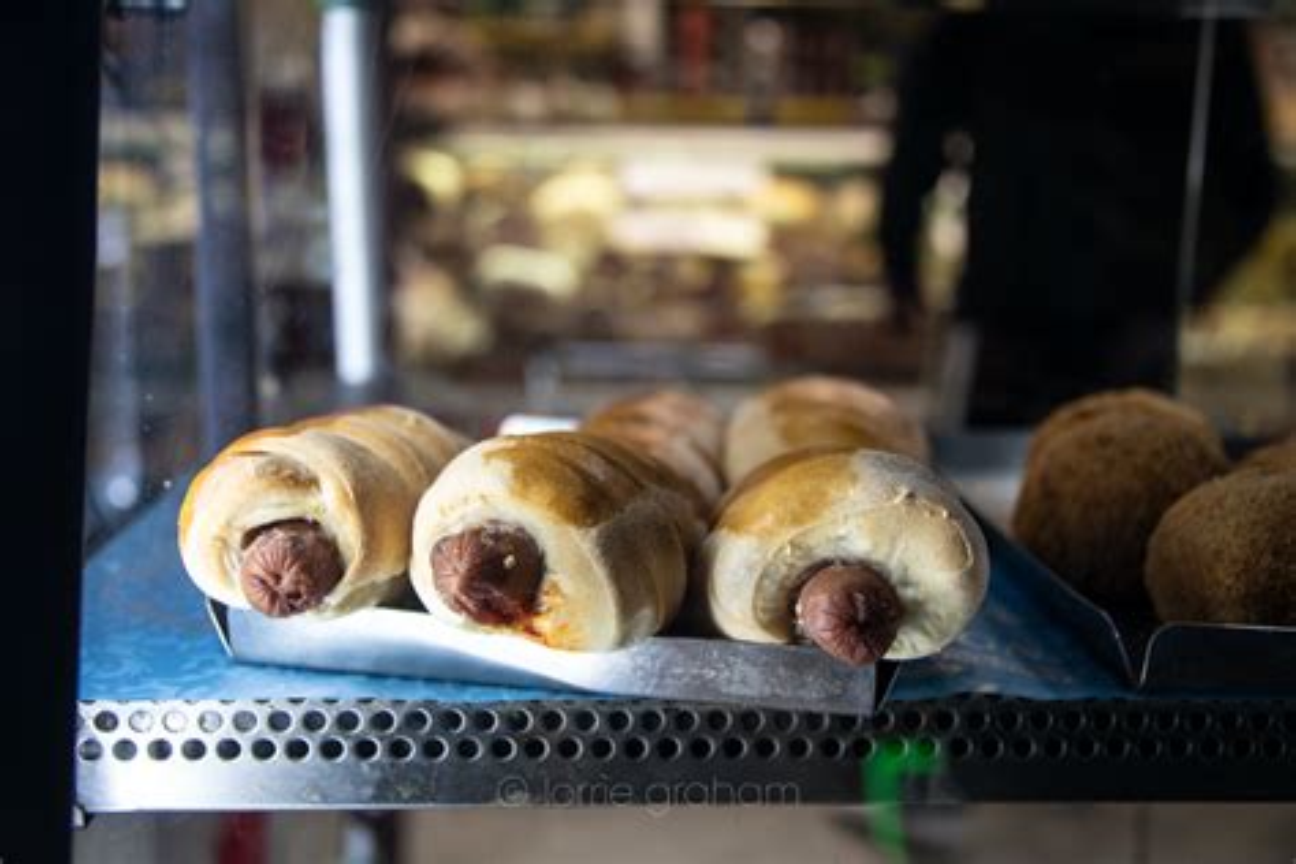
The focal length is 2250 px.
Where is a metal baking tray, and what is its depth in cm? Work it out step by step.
Position in the image: (559, 668)
Opposite edges: (220, 635), (887, 690)
Span in the image = √((887 − 220)² + (690 − 635)²) = 669 px
Physical span ≈ 17.5 cm
Depth = focal length × physical span / span in the image = 2250 × 17.5 / 669 = 58.9 cm
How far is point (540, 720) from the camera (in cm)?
58.4
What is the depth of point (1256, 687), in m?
0.60
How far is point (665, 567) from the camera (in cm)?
58.2
